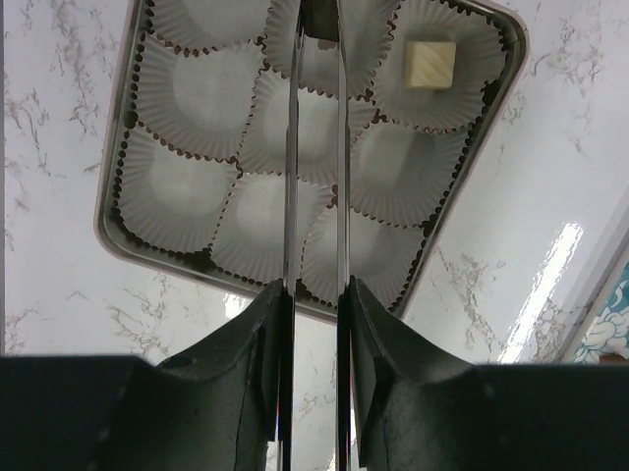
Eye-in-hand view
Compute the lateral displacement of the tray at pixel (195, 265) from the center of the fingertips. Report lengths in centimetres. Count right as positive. -7.4
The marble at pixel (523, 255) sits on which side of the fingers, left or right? right
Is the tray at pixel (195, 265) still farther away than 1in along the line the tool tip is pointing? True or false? True.
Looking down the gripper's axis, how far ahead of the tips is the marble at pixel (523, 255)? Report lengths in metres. 0.082
